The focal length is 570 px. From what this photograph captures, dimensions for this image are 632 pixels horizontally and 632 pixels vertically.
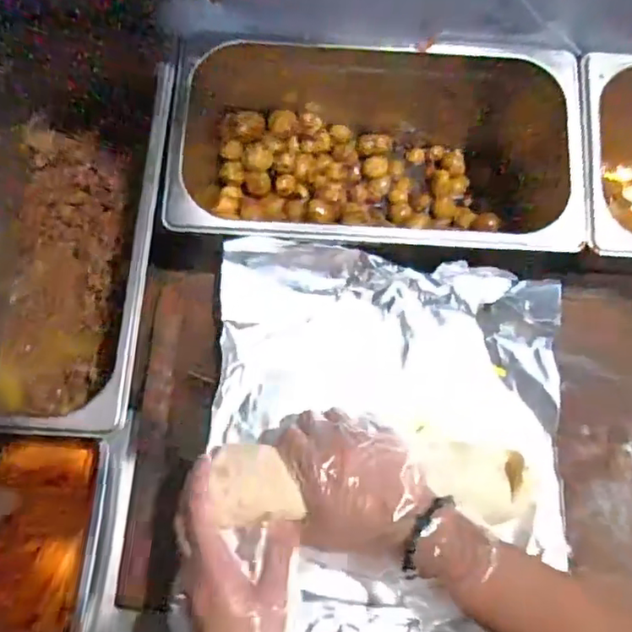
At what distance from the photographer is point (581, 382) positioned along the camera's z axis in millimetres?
503

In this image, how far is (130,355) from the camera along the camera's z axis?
0.396 m

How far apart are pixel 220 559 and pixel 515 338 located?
0.306m

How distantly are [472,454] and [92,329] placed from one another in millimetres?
343

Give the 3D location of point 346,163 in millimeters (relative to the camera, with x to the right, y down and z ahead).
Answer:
(30, -150, 562)

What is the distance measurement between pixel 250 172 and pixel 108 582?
0.391 m

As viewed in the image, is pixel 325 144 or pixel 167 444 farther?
pixel 325 144

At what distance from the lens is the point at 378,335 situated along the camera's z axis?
520 mm

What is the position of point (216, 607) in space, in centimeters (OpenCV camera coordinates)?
(-6.1, 17.8, 35.0)

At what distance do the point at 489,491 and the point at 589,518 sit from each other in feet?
0.345

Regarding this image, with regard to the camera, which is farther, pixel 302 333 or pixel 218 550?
pixel 302 333

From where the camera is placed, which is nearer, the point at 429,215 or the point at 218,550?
the point at 218,550

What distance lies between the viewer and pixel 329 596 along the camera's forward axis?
0.450 meters

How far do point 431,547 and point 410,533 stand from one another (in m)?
0.022

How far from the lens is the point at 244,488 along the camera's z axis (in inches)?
17.10

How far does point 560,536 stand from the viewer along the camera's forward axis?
464 mm

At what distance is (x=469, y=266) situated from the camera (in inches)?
19.87

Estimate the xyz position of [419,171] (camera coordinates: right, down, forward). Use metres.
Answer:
(0.105, -0.146, 0.580)

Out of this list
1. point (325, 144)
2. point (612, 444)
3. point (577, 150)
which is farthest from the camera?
point (325, 144)

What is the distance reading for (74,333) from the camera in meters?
0.511

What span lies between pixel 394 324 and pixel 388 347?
2.2cm

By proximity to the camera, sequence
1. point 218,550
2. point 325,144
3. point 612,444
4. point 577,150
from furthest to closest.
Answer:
1. point 325,144
2. point 612,444
3. point 577,150
4. point 218,550

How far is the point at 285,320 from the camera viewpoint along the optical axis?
0.509m
